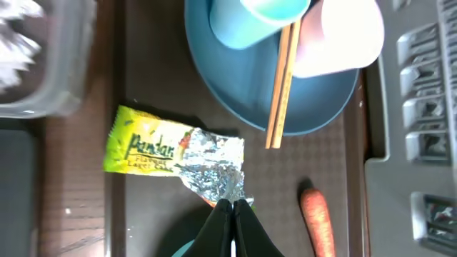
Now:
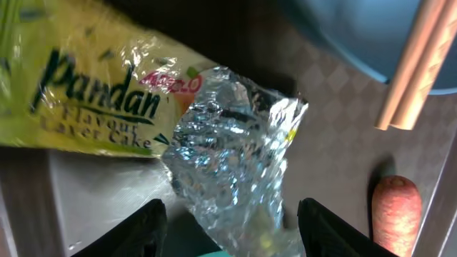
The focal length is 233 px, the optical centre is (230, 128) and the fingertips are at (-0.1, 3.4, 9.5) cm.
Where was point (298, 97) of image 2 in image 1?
[240, 136]
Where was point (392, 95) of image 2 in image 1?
[268, 132]
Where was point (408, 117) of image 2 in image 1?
[276, 140]
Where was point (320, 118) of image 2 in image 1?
[257, 154]
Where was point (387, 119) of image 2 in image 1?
[268, 143]
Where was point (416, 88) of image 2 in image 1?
[277, 125]
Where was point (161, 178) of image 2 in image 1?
[180, 186]
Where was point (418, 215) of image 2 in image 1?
[324, 207]
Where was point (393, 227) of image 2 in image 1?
[313, 218]
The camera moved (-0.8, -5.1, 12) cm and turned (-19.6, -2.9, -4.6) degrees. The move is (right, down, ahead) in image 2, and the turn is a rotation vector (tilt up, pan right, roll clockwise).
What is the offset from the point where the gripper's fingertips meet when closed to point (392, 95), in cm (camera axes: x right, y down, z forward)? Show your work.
Same point in image 1: (268, 132)
Lens distortion: small
Without the rotation = (268, 132) rotated by (19.6, 2.9, 4.6) degrees = (286, 53)
Shift in x = 286 - 392 = -106 px
Pixels from centre = 286 - 230 = 56 px
Depth = (focal length * move right - pixels from centre * move ahead) / shift = (233 * (-0.8) - 56 * 12) / (-106) = (-186.4 - 672) / (-106) = -858.4 / (-106) = 8.1 cm
Right of the camera = (x - centre x) * depth / focal length = (392 - 230) * 8.1 / 233 = 5.6 cm
Down from the camera = (y - centre y) * depth / focal length = (95 - 128) * 8.1 / 233 = -1.1 cm
From the fingertips = (right, down, depth) - fingertips = (5.6, -1.1, 8.1) - (-0.1, 3.4, 9.5) = (5.7, -4.5, -1.4) cm
Between the fingers? no
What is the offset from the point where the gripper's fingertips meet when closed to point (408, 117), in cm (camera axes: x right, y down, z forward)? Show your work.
Same point in image 1: (276, 140)
Lens distortion: small
Without the rotation = (276, 140) rotated by (19.6, 2.9, 4.6) degrees = (293, 62)
Shift in x = 293 - 408 = -115 px
Pixels from centre = 293 - 230 = 63 px
Depth = (focal length * move right - pixels from centre * move ahead) / shift = (233 * (-0.8) - 63 * 12) / (-115) = (-186.4 - 756) / (-115) = -942.4 / (-115) = 8.2 cm
Right of the camera = (x - centre x) * depth / focal length = (408 - 230) * 8.2 / 233 = 6.3 cm
Down from the camera = (y - centre y) * depth / focal length = (117 - 128) * 8.2 / 233 = -0.4 cm
From the fingertips = (right, down, depth) - fingertips = (6.3, -0.4, 8.2) - (-0.1, 3.4, 9.5) = (6.4, -3.8, -1.3) cm
Between the fingers? no
